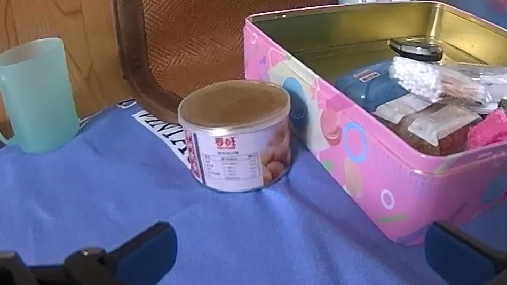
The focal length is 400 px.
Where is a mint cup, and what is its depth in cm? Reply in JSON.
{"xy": [33, 95], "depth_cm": 31.7}
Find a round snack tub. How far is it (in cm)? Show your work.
Pixel: (238, 135)
Endpoints: (185, 136), (290, 136)
Size in pixels = 290 - 185 = 105 px
Actual size ≈ 7.7 cm
Depth = focal length · actual size / size in pixels = 400 · 7.7 / 105 = 29.3 cm
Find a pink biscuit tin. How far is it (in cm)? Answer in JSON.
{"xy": [409, 188], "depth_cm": 23.0}
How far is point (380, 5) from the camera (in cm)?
51.7
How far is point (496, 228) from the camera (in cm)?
26.2
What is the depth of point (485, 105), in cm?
33.5
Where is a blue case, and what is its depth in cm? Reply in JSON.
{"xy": [369, 87], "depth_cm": 36.3}
